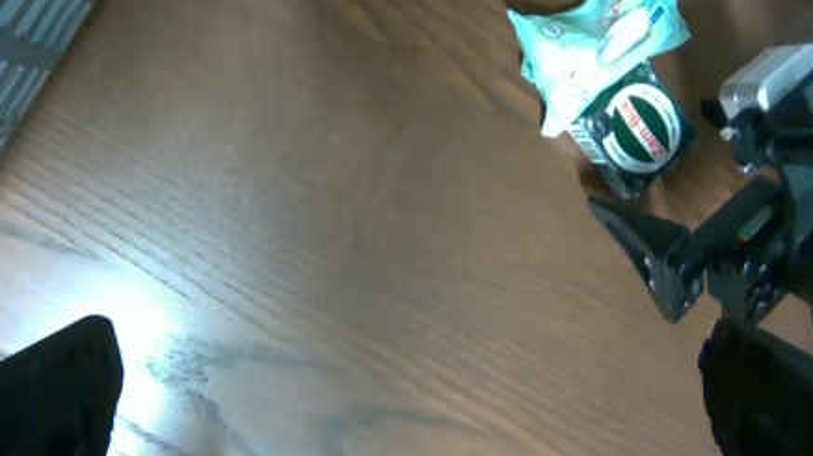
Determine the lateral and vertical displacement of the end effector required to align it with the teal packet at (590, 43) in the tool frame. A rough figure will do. Right by 0.11 meters / down by 0.03 meters.
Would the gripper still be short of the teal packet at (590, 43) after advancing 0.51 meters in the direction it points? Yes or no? No.
